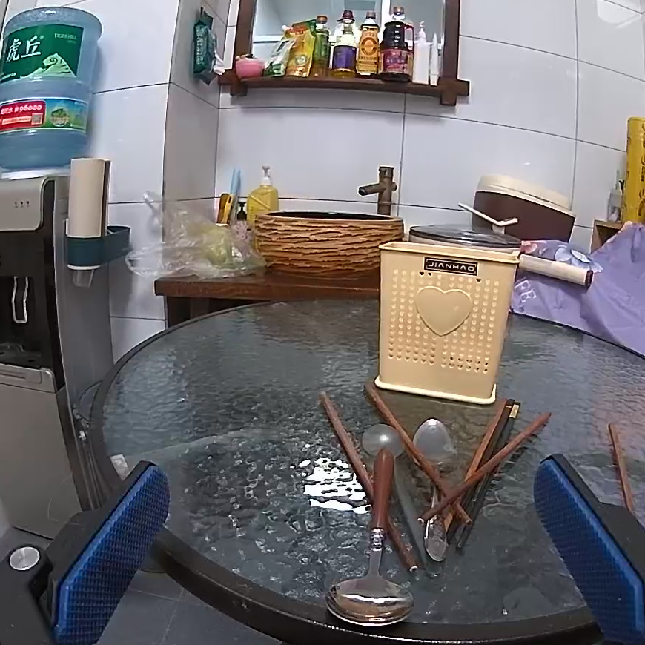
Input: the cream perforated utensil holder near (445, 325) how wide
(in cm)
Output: 13.2 cm
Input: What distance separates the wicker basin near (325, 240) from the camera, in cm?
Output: 100.8 cm
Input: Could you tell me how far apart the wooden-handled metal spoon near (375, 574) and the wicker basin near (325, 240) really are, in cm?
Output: 84.3 cm
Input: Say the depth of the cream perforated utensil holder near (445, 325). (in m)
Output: 0.461 m
